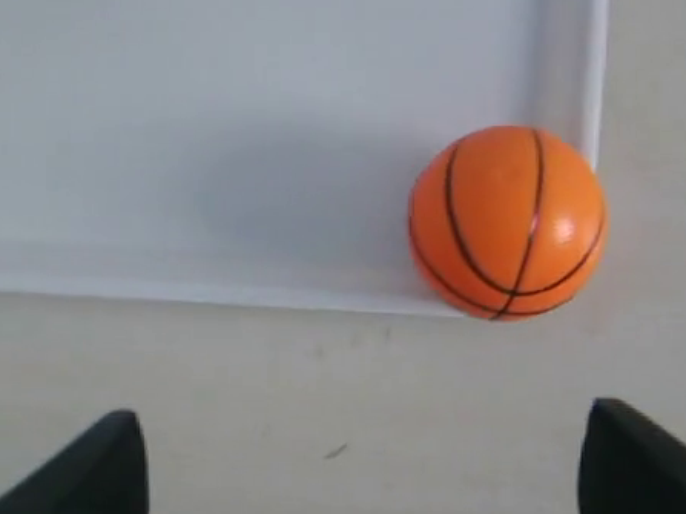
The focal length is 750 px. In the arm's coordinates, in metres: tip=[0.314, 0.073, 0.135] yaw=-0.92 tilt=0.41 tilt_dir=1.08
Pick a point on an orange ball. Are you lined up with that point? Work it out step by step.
Orange ball: at (505, 224)
Going straight down, the gripper lands at: (433, 360)
Offset right in the picture ≈ 0.023 m
Offset up in the picture ≈ 0.044 m
Picture right, in the arm's axes = (cos(yaw), sin(yaw)) = (cos(-0.92), sin(-0.92)) = (0.606, -0.796)
Picture up, in the arm's axes = (-sin(yaw), cos(yaw)) = (0.796, 0.606)
Move = offset right * picture right + offset up * picture up = 0.023 * (0.606, -0.796) + 0.044 * (0.796, 0.606) = (0.049, 0.008) m
Target = tip + move = (0.314, 0.073) + (0.049, 0.008) = (0.363, 0.081) m
Distance to move = sqrt(0.049^2 + 0.008^2) = 0.050 m
Lined up (within 0.02 m)? 0.050 >= 0.02, so no
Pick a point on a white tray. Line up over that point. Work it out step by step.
White tray: at (183, 106)
Going straight down, the gripper lands at: (433, 360)
Offset right in the picture ≈ -0.097 m
Offset up in the picture ≈ 0.092 m
Picture right, in the arm's axes = (cos(yaw), sin(yaw)) = (cos(-0.92), sin(-0.92)) = (0.606, -0.796)
Picture up, in the arm's axes = (-sin(yaw), cos(yaw)) = (0.796, 0.606)
Move = offset right * picture right + offset up * picture up = -0.097 * (0.606, -0.796) + 0.092 * (0.796, 0.606) = (0.014, 0.133) m
Target = tip + move = (0.314, 0.073) + (0.014, 0.133) = (0.328, 0.206) m
Distance to move = sqrt(0.014^2 + 0.133^2) = 0.134 m
Lined up to begin with (within 0.02 m)? 0.134 >= 0.02, so no
